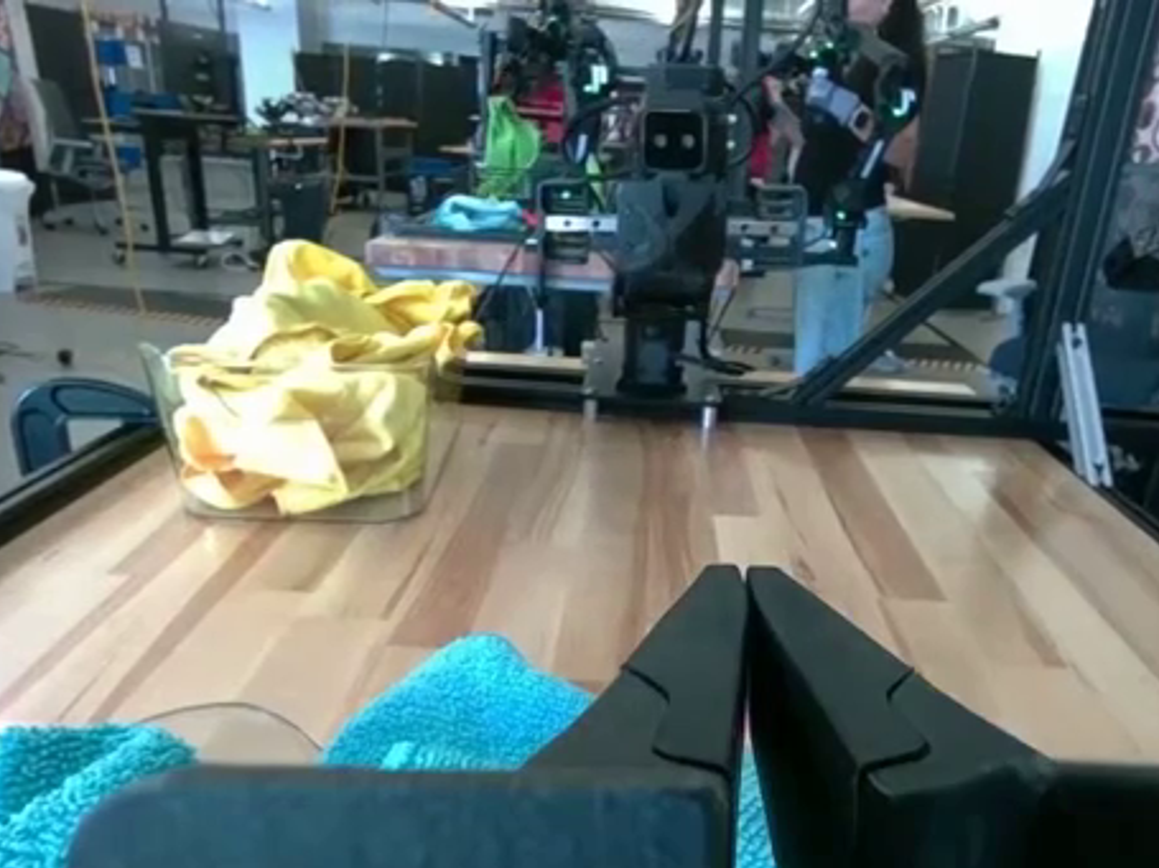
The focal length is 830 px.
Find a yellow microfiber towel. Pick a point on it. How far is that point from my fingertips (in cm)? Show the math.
Where the fingertips would meet: at (752, 609), depth ≈ 11.0 cm
Yellow microfiber towel: at (299, 418), depth ≈ 48.8 cm
Ahead = object depth - fingertip depth = 48.8 - 11.0 = 37.8 cm
Right of the fingertips ≈ -23.3 cm
Down from the fingertips ≈ -4.7 cm
Straight-line distance = sqrt(ahead^2 + right^2 + down^2) = sqrt(37.8^2 + (-23.3)^2 + (-4.7)^2) = 44.7 cm
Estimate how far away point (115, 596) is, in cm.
42.7
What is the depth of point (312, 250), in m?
0.589
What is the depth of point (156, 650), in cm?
38.9
